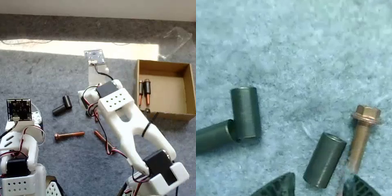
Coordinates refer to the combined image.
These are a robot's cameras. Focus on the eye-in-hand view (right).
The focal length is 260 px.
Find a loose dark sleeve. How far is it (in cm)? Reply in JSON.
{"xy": [324, 160], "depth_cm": 16.8}
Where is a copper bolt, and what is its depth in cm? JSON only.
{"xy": [363, 136], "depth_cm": 16.8}
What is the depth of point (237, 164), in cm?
19.1
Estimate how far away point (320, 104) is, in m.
0.181
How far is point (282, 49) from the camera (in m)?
0.183
